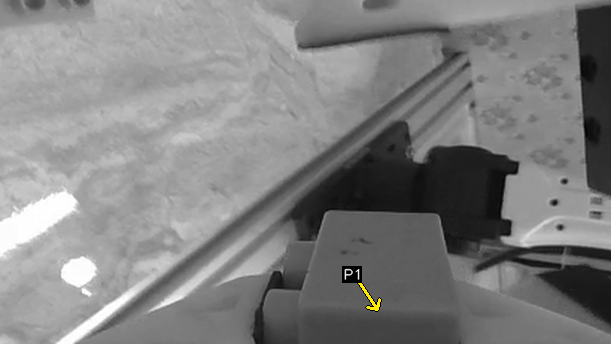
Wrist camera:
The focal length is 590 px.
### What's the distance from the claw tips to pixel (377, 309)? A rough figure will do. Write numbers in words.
Twenty-five millimetres

